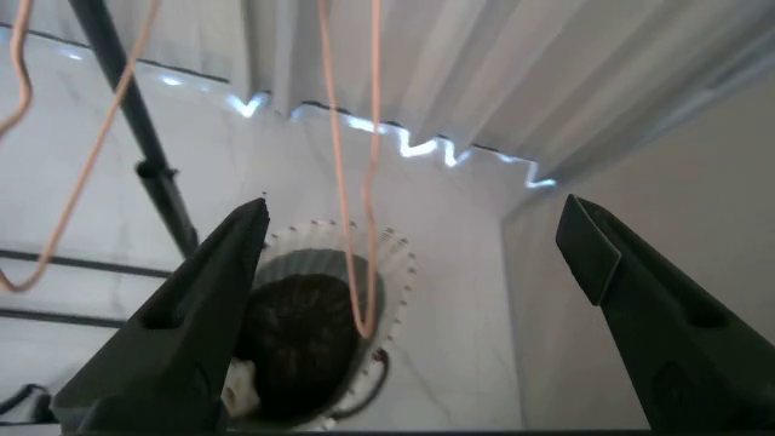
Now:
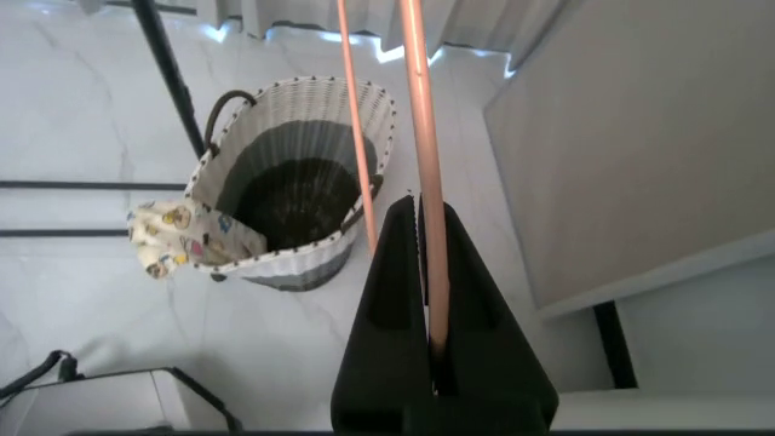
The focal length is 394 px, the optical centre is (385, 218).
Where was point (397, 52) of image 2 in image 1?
[424, 148]
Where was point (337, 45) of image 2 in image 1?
[363, 133]
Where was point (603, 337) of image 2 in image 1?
out of view
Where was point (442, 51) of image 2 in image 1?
[469, 152]
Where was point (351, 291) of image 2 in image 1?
hidden
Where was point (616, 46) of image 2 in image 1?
[653, 219]
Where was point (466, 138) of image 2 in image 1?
[480, 252]
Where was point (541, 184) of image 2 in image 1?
[552, 327]
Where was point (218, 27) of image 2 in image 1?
[247, 100]
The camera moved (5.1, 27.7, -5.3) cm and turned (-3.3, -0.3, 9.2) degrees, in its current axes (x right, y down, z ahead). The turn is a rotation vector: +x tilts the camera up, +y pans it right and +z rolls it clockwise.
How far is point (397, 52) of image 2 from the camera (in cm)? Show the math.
Match in image 1: (424, 148)
Lens distortion: small
Corrected for the turn = (424, 148) rotated by (3.3, 0.3, -9.2) degrees = (413, 119)
Shift in y = 119 - 52 = 67 px
Pixels from centre = 119 - 218 = -99 px
Depth = (focal length * move down - pixels from centre * move ahead) / shift = (394 * 27.7 - (-99) * (-5.3)) / 67 = (10913.8 - 524.7) / 67 = 10389.1 / 67 = 155.1 cm
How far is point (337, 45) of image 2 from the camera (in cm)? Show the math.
Match in image 1: (363, 133)
Lens distortion: small
Corrected for the turn = (363, 133) rotated by (3.3, 0.3, -9.2) degrees = (349, 114)
Shift in y = 114 - 45 = 69 px
Pixels from centre = 114 - 218 = -104 px
Depth = (focal length * move down - pixels from centre * move ahead) / shift = (394 * 27.7 - (-104) * (-5.3)) / 69 = (10913.8 - 551.2) / 69 = 10362.6 / 69 = 150.2 cm
